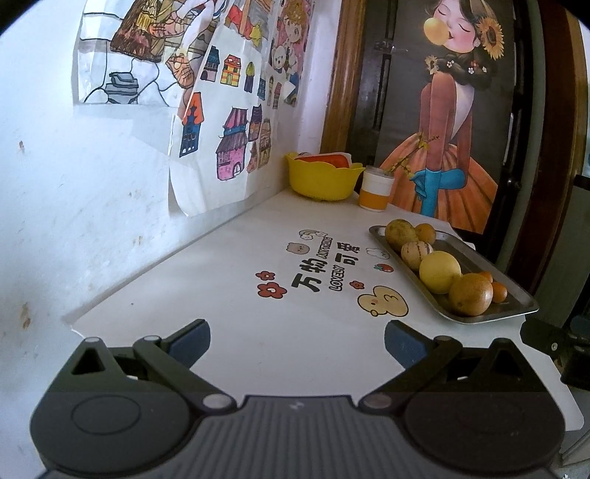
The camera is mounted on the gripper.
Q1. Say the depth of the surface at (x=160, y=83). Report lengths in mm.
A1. 209 millimeters

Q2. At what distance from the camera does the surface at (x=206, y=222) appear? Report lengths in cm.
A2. 38.8 centimeters

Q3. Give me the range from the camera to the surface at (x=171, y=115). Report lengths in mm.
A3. 244 millimeters

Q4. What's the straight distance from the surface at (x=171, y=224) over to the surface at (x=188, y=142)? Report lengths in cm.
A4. 10.1 centimeters

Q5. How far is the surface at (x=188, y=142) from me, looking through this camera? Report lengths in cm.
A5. 28.9 centimeters

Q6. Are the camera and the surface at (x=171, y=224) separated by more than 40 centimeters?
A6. Nope

